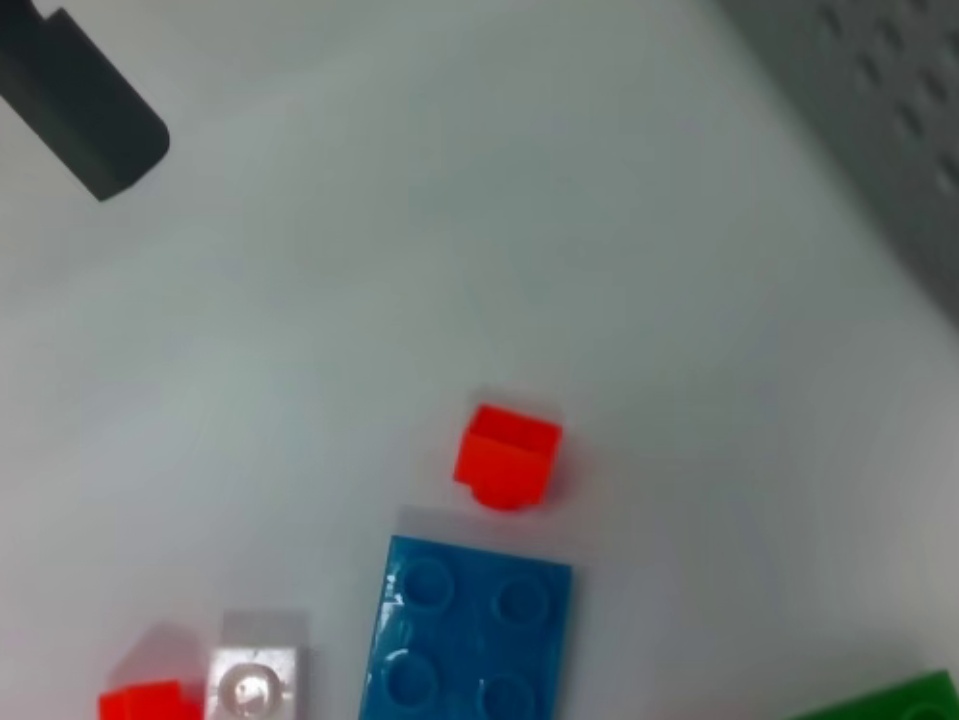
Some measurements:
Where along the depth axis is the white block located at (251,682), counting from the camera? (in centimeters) It's 19.7 centimeters away.
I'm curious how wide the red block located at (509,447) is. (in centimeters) Just about 1.5 centimeters.
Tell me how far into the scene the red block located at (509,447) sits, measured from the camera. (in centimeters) 19.5 centimeters.
